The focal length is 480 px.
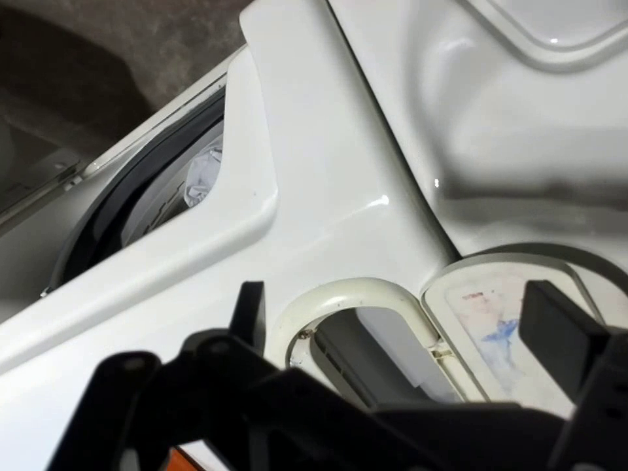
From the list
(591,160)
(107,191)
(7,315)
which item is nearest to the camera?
(591,160)

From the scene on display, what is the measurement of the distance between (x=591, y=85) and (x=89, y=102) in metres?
1.449

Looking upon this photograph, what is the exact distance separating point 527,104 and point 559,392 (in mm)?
201

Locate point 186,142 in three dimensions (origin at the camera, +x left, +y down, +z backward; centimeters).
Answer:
(20.2, -14.8, -75.7)

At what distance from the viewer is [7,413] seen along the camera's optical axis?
0.506m

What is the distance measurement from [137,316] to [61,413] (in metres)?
0.187

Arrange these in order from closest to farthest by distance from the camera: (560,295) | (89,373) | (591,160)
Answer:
(560,295) < (591,160) < (89,373)

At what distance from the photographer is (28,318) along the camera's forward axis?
0.457 m

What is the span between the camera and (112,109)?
1.410 metres

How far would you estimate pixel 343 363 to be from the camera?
40.3cm

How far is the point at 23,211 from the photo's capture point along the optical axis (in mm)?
774

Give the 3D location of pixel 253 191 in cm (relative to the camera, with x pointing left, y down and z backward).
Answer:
(4.3, -3.1, -34.0)

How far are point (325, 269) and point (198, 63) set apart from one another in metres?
1.123

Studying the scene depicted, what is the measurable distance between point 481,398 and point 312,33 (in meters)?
0.285

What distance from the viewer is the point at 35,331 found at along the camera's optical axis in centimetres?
44.9

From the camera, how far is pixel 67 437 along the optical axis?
3.38 inches

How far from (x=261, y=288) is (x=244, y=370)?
0.044 m

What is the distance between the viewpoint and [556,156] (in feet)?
0.873

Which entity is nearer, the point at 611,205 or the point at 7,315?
the point at 611,205

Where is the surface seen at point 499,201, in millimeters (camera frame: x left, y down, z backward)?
(-109, -20, -285)

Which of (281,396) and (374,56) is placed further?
(374,56)

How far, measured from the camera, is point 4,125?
0.846 meters

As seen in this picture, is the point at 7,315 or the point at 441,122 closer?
the point at 441,122
